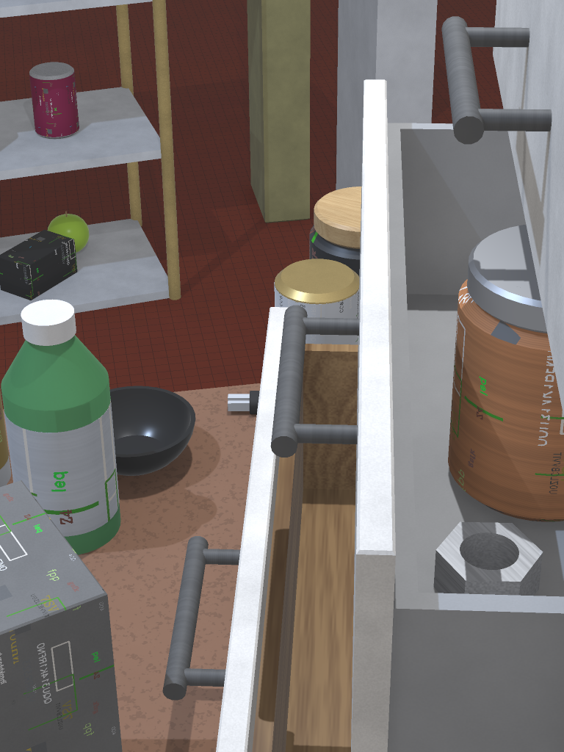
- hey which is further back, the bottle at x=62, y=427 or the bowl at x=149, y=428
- Of the bottle at x=62, y=427 and the bowl at x=149, y=428, the one with the larger depth is the bowl.
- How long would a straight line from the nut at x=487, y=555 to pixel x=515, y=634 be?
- Straight-line distance, the nut at x=487, y=555 to pixel x=515, y=634: 16.5 centimeters.
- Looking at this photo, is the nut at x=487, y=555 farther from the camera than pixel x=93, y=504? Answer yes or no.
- no
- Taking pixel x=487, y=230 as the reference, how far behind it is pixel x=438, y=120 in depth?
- Relative to pixel x=487, y=230, pixel x=438, y=120 is further back by 241.8 centimeters.
